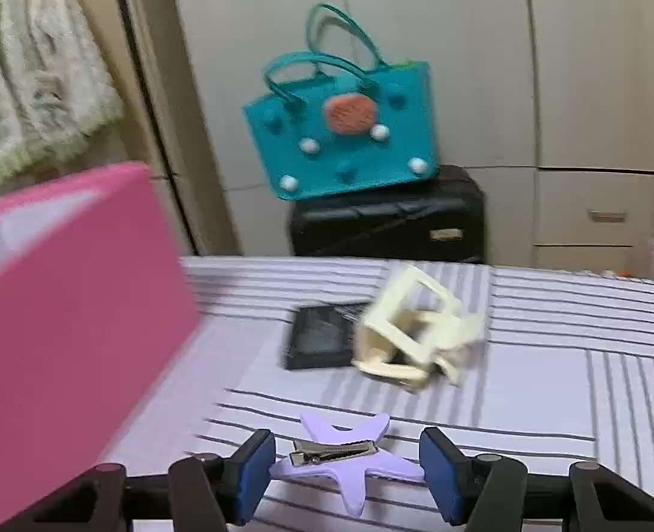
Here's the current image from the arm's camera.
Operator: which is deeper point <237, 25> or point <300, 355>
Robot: It would be point <237, 25>.
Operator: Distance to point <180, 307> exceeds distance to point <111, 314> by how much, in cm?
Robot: Point <180, 307> is 5.6 cm farther back.
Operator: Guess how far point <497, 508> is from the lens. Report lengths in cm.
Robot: About 6.6 cm from the camera.
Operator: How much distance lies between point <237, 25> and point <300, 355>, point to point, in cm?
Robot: Best guess: 85.4 cm.
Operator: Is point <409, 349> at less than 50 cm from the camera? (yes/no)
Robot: yes
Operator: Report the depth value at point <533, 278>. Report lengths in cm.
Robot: Its depth is about 26.9 cm.
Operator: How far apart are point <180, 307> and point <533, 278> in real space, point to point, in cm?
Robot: Roughly 22.6 cm in a straight line.
